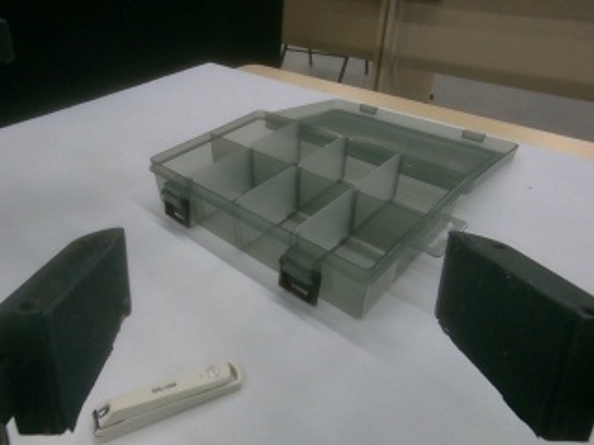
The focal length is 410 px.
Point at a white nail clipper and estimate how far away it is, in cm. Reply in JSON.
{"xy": [142, 406], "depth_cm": 18.4}
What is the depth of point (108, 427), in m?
0.181
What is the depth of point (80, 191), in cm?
36.1
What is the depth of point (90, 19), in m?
0.628
